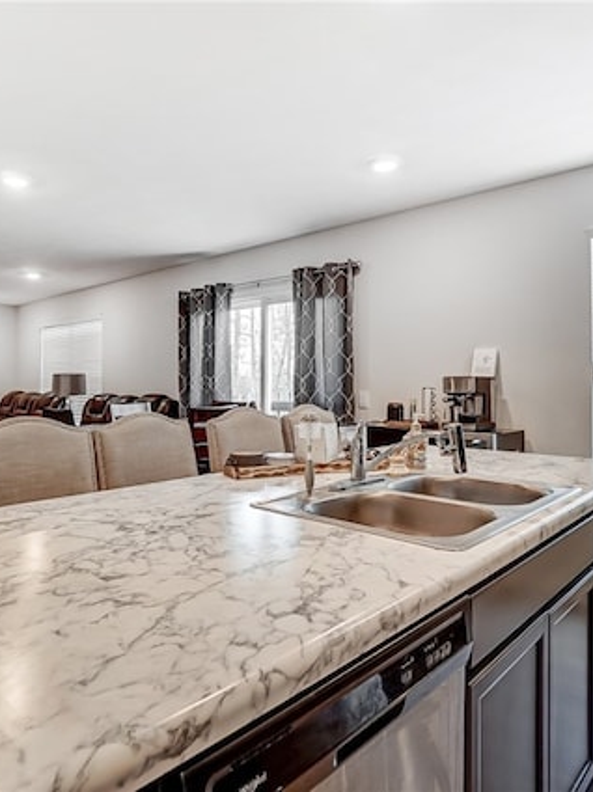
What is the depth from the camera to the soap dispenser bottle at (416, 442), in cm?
199.8
